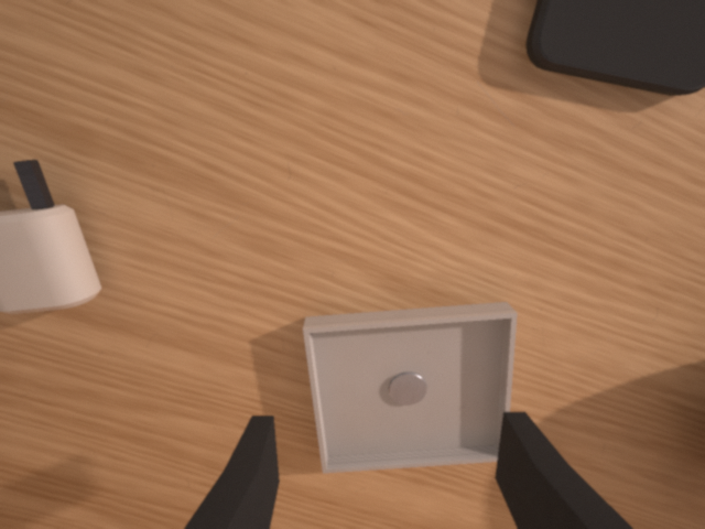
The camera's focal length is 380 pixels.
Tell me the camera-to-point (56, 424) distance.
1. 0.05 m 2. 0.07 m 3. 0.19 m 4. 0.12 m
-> 3. 0.19 m
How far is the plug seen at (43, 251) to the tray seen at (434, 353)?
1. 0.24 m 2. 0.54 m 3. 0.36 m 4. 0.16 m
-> 4. 0.16 m
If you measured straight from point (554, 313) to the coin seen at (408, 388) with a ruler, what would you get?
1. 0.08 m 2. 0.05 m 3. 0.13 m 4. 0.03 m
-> 1. 0.08 m
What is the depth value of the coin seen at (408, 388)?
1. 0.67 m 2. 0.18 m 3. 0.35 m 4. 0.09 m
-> 2. 0.18 m
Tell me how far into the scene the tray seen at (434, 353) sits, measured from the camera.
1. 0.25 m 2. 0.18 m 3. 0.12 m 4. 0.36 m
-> 2. 0.18 m
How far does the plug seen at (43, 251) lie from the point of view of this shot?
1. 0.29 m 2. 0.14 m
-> 2. 0.14 m
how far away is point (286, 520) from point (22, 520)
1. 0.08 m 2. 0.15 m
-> 2. 0.15 m
